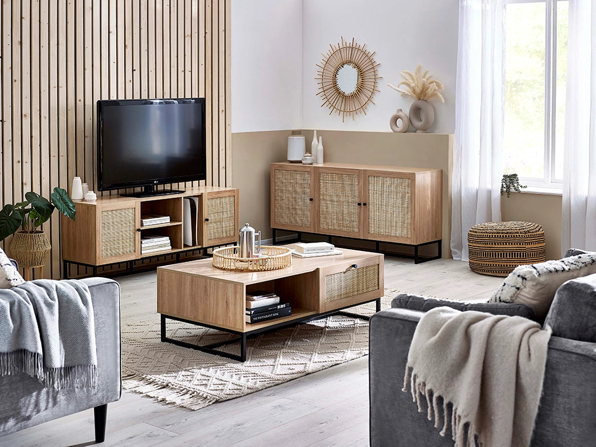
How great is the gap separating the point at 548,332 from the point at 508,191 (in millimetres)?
4609

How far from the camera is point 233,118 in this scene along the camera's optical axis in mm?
7484

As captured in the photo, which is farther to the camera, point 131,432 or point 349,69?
point 349,69

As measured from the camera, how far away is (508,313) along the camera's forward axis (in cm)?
259

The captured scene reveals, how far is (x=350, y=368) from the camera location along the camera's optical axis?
13.4ft

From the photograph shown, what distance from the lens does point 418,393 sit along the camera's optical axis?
8.07ft

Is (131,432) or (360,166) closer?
(131,432)

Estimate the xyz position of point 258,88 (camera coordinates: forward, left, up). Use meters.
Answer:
(7.71, 0.37, 1.29)

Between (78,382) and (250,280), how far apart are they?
1.38 metres

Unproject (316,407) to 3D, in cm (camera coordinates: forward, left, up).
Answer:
(350, -8, -80)

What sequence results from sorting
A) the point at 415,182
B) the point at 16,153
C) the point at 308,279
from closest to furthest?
the point at 308,279, the point at 16,153, the point at 415,182

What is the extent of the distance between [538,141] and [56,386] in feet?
16.7

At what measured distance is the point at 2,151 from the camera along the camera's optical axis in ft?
18.7

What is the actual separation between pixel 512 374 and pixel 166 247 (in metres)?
4.48

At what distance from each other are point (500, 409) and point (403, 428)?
0.45 metres

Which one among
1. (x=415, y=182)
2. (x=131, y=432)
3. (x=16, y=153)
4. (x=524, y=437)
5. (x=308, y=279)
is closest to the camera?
(x=524, y=437)

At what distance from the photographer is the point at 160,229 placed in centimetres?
669

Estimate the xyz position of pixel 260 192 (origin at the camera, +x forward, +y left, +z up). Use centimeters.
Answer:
(786, 36, 30)

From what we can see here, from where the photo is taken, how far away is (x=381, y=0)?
751cm

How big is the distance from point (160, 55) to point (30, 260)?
6.97ft

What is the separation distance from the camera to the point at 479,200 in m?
6.93

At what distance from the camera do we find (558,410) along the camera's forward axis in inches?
89.9

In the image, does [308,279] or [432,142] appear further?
[432,142]
